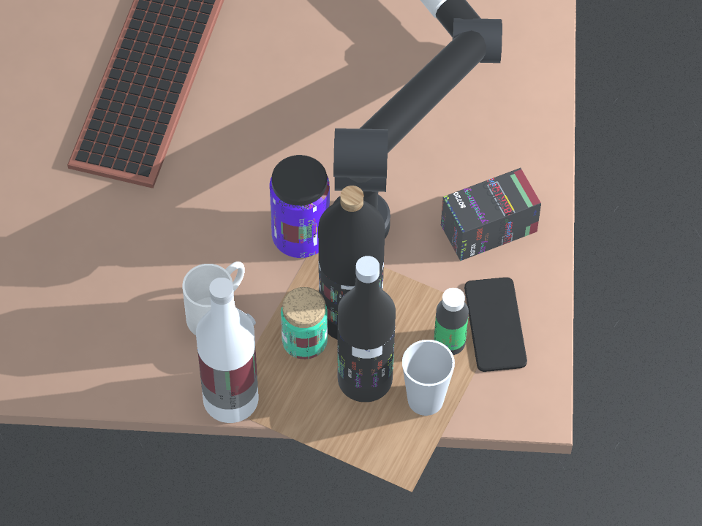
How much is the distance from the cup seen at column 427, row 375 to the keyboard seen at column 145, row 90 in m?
0.63
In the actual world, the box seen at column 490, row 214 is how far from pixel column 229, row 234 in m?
0.38
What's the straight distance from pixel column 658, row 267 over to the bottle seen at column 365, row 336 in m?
1.33
